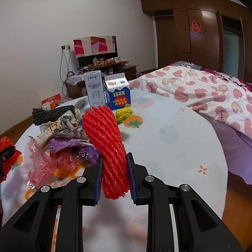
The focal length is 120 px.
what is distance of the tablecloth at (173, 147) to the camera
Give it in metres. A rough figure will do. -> It's about 0.24 m away.
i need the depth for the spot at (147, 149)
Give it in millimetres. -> 243 mm from the camera.
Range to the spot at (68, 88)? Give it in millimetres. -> Its depth is about 1869 mm.
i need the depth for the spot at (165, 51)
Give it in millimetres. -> Its depth is about 3291 mm.
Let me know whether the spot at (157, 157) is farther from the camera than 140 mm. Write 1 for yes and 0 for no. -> 1
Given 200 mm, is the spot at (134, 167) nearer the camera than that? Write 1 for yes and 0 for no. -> 1
